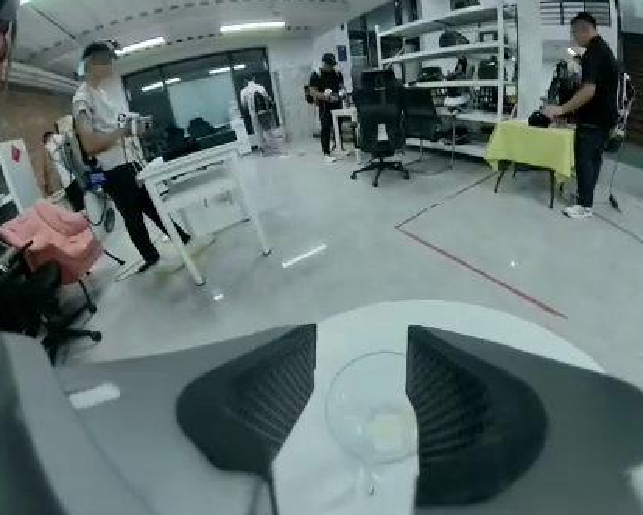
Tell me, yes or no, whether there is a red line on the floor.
Yes, there is a red line on the floor.
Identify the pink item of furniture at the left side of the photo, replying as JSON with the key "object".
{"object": "chair"}
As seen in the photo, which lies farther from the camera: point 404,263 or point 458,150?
Point 458,150.
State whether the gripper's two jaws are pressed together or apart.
The gripper's two jaws are apart.
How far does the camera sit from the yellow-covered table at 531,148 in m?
Approx. 1.26m.
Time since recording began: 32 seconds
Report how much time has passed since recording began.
32 seconds
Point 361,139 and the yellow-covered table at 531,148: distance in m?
Approx. 1.57m.
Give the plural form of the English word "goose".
The plural of "goose" is "geese".
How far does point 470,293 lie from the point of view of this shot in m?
Approx. 1.06m.
